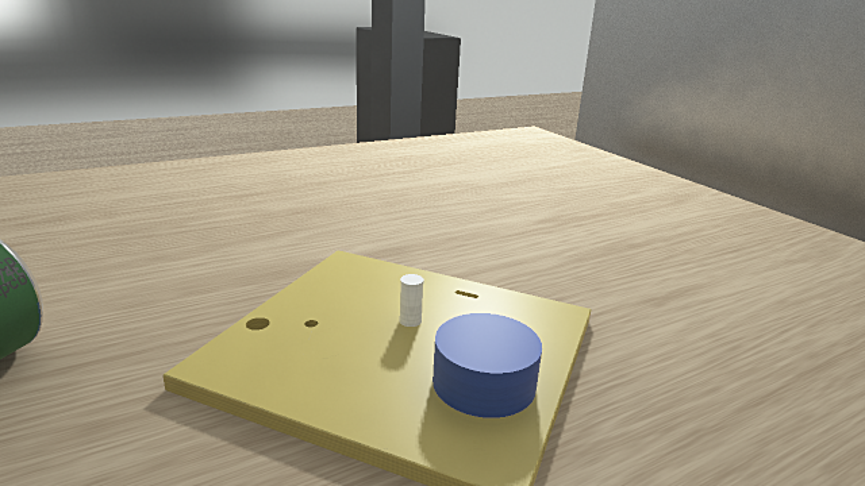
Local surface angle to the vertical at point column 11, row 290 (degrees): 19 degrees
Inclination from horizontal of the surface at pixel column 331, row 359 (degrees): 0 degrees
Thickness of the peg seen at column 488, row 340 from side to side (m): 0.05 m
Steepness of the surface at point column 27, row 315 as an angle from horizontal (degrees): 83 degrees
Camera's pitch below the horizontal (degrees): 24 degrees
